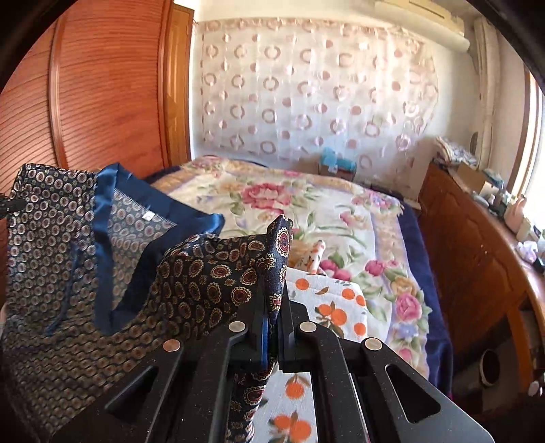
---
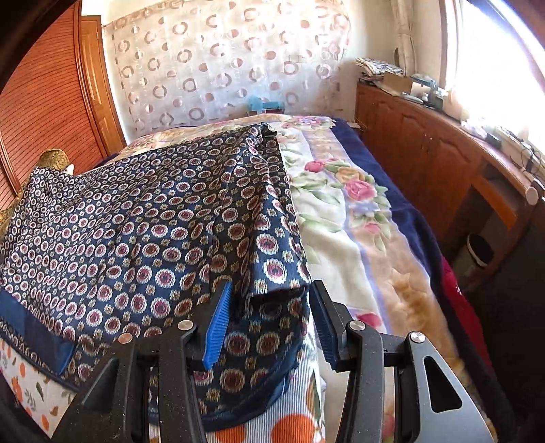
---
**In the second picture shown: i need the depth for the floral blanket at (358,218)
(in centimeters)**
The distance between the lens and the floral blanket at (358,218) is 53.5 centimetres.

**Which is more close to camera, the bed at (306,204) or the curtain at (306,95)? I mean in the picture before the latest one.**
Of the bed at (306,204) and the curtain at (306,95), the camera is closer to the bed.

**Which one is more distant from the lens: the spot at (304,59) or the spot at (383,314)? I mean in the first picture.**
Between the spot at (304,59) and the spot at (383,314), the object deeper in the scene is the spot at (304,59).

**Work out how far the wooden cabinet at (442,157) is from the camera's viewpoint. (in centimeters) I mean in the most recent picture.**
The photo places the wooden cabinet at (442,157) at a depth of 75.0 centimetres.

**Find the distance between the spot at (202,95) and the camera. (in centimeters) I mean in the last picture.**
The spot at (202,95) is at a depth of 156.0 centimetres.

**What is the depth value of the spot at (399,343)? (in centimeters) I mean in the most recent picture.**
Along the camera's viewing axis, the spot at (399,343) is 6.6 centimetres out.

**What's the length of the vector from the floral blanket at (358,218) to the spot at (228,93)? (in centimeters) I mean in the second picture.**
Between the floral blanket at (358,218) and the spot at (228,93), the distance is 171.5 centimetres.

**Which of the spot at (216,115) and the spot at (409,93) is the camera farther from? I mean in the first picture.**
In terms of distance to the camera, between the spot at (216,115) and the spot at (409,93) the larger belongs to the spot at (216,115).

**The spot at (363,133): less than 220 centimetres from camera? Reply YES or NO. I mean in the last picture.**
YES.

